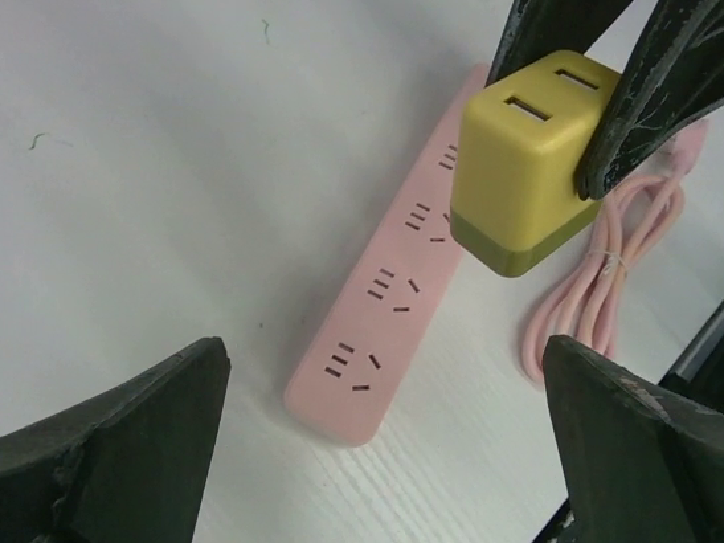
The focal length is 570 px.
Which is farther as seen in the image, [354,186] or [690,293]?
[690,293]

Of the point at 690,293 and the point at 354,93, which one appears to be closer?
the point at 354,93

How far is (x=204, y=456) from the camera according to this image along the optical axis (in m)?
0.132

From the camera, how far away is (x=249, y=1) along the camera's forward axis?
0.335m

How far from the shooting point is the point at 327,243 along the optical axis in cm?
30.2

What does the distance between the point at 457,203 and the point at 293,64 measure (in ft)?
0.720

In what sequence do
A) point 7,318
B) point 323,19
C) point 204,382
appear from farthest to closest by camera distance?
point 323,19 > point 7,318 > point 204,382

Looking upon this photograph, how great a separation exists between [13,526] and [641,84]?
5.12 inches

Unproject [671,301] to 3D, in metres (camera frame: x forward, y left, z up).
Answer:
(0.356, -0.200, -0.019)

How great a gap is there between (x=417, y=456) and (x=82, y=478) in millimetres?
220

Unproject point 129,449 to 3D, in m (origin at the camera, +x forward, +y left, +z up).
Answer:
(0.095, 0.038, -0.029)

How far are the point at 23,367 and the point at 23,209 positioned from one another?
7.2cm

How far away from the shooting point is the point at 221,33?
0.323 m

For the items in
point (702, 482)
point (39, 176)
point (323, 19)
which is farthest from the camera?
point (323, 19)

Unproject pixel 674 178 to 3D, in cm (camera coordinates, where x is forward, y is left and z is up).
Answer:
(36.8, -20.7, 6.2)

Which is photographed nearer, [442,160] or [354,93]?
[442,160]

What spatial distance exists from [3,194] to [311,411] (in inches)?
6.72

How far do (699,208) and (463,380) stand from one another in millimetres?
227

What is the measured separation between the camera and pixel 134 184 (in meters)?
0.284

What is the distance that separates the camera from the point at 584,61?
0.136 meters

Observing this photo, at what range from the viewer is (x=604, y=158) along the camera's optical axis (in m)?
0.124

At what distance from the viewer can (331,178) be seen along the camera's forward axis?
315mm

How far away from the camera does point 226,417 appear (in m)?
0.263
